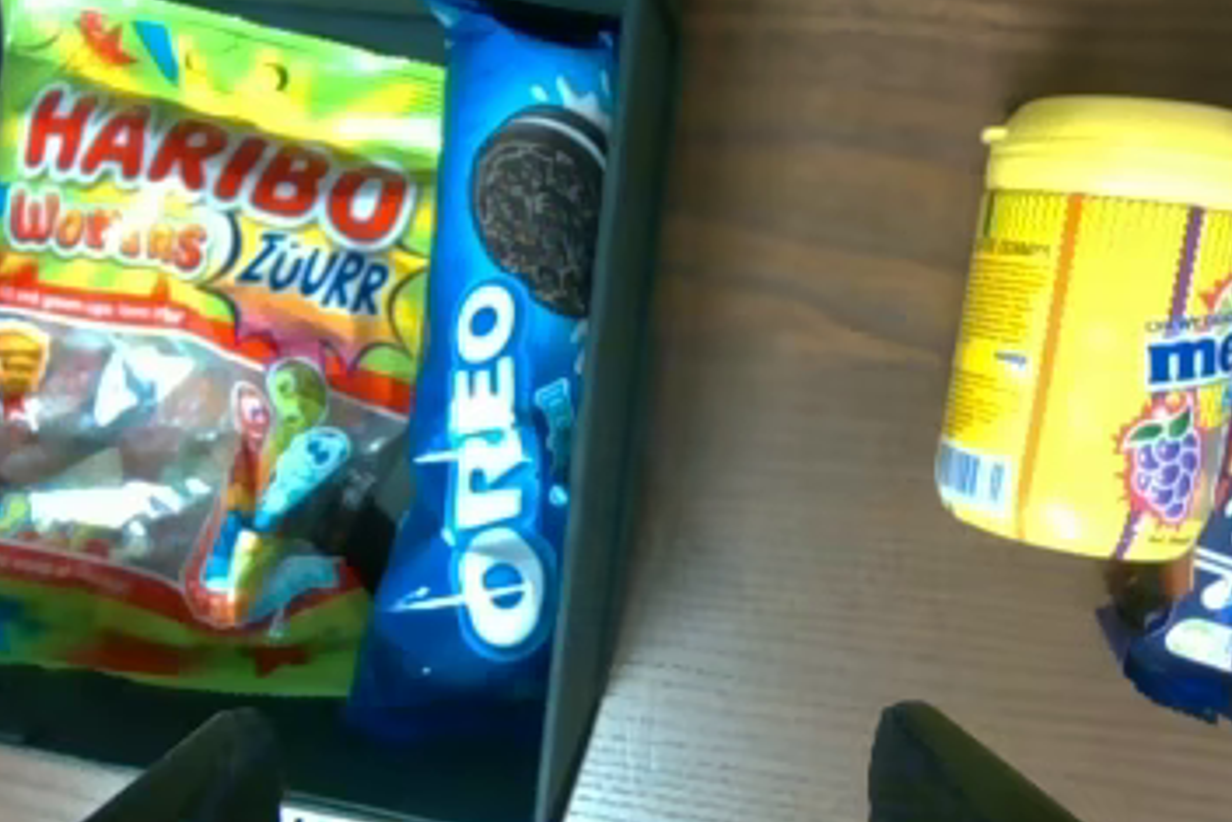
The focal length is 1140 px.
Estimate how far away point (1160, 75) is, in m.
0.27
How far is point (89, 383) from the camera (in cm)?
30.4
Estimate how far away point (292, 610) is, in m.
0.29
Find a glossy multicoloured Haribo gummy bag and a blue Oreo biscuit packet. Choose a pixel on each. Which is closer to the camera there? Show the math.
Glossy multicoloured Haribo gummy bag: pixel (124, 543), depth ≈ 29.9 cm
Blue Oreo biscuit packet: pixel (467, 592), depth ≈ 26.1 cm
Comparison: 26.1 < 29.9
Closer: blue Oreo biscuit packet
